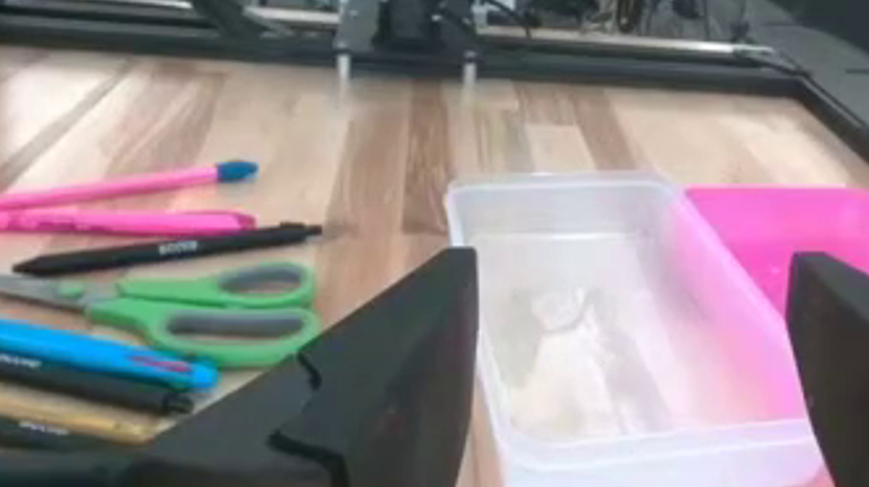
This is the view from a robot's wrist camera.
depth of the blue pen
(A) 13.4 in
(B) 8.3 in
A
How far is the blue pen displaced sideways from the gripper fingers?
(A) right: 7.9 in
(B) left: 7.9 in
B
